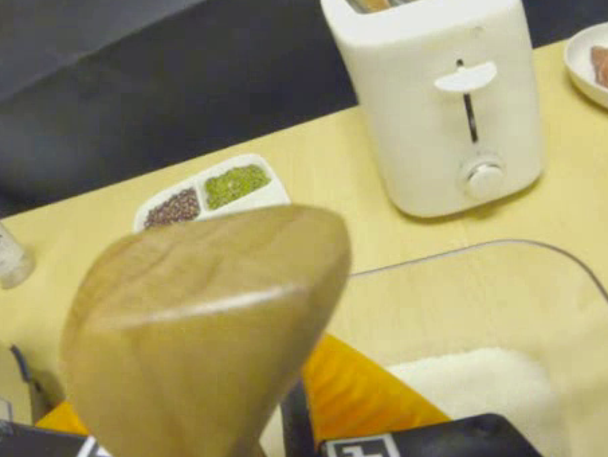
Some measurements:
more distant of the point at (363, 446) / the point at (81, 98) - the point at (81, 98)
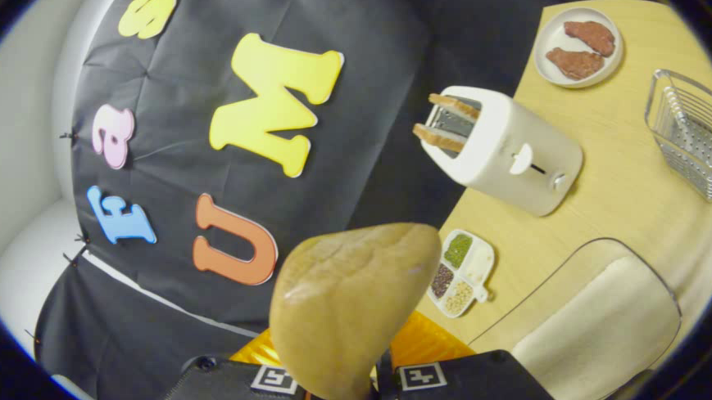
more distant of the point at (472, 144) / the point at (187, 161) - the point at (187, 161)
